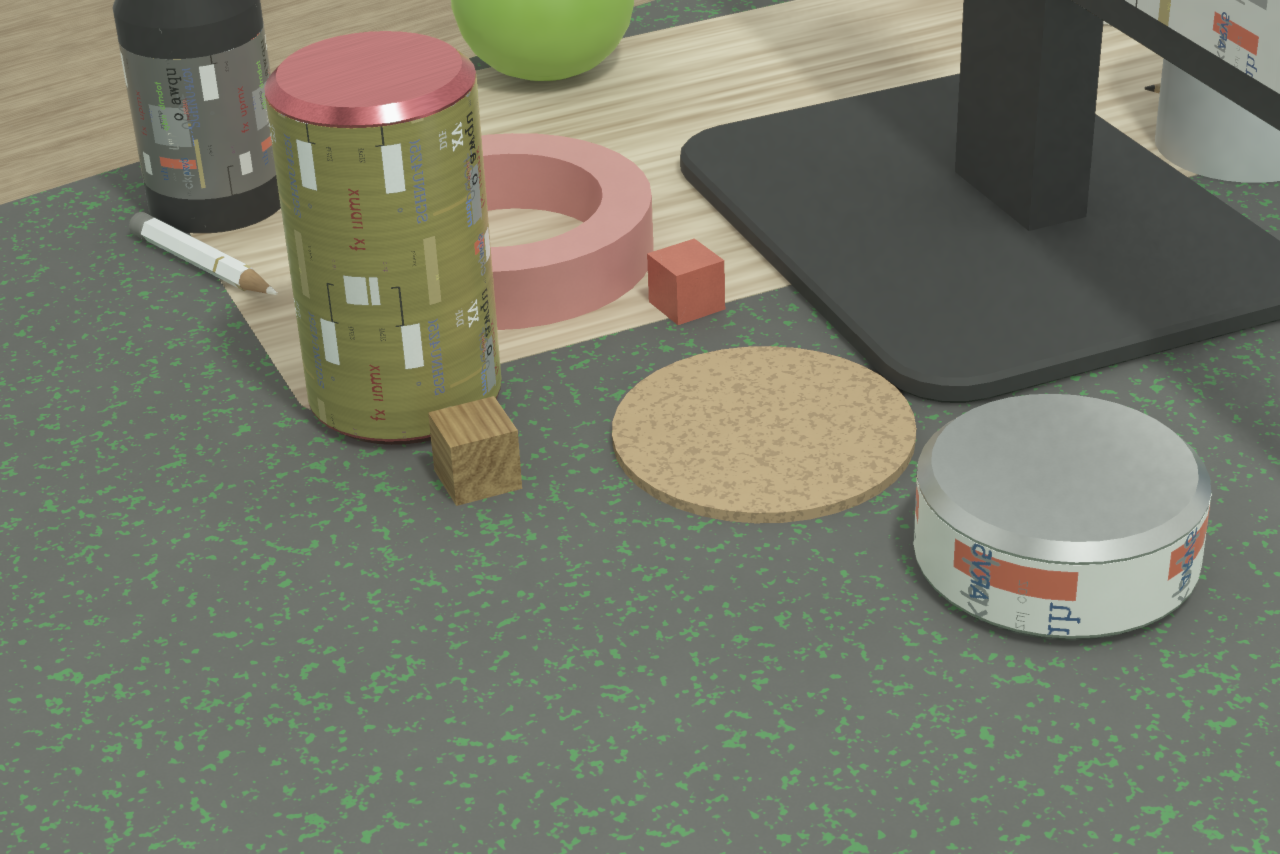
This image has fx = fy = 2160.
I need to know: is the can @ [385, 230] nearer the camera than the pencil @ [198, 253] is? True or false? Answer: true
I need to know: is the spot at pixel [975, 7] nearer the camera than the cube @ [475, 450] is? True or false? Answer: false
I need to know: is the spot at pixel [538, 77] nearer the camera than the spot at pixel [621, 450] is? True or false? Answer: false
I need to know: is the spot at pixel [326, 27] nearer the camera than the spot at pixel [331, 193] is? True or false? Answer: false
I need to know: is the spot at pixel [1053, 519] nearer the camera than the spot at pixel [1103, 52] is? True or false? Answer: true
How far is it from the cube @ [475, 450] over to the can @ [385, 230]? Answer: Around 0.074 metres, point to point.
